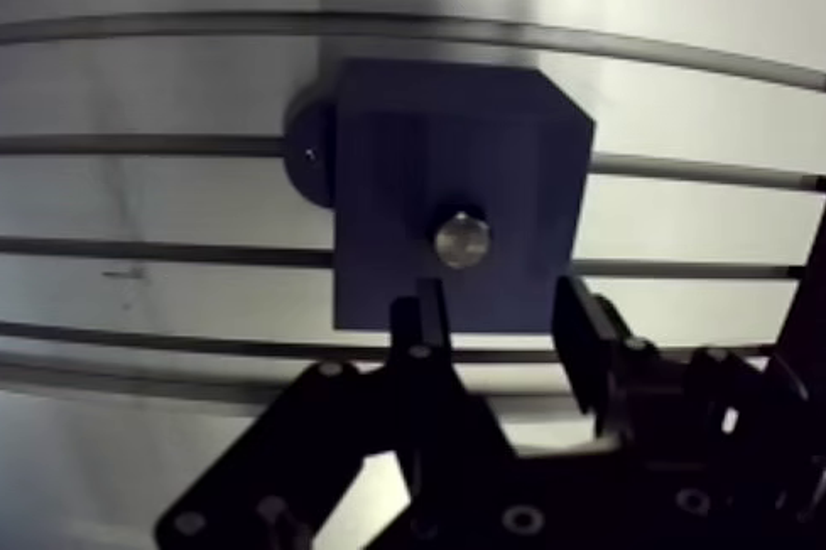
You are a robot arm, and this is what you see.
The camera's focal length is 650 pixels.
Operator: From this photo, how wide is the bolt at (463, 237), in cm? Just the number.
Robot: 1.7
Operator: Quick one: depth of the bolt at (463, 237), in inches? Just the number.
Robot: 7.4
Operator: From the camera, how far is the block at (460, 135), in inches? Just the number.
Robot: 7.0
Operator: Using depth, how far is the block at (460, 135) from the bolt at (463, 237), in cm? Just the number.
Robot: 2.9
